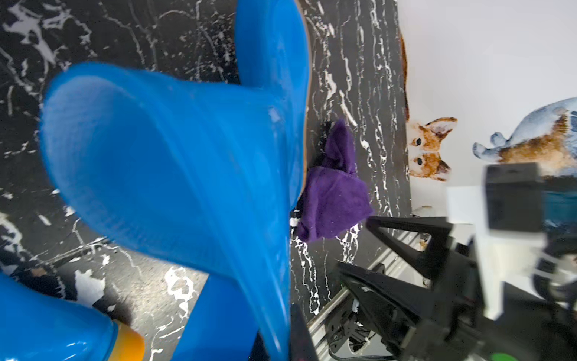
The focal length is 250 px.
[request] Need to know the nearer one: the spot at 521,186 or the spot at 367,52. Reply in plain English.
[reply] I'd say the spot at 521,186.
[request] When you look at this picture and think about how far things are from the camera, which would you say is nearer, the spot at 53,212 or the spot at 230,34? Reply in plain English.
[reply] Looks like the spot at 53,212.
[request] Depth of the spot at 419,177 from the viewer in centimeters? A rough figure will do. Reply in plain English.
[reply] Its depth is about 65 centimeters.
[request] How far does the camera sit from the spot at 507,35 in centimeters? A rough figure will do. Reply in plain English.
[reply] It's roughly 46 centimeters from the lens.
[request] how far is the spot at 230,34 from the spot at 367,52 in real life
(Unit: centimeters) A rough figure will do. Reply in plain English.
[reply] Around 29 centimeters.
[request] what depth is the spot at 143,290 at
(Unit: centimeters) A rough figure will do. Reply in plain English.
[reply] Roughly 25 centimeters.
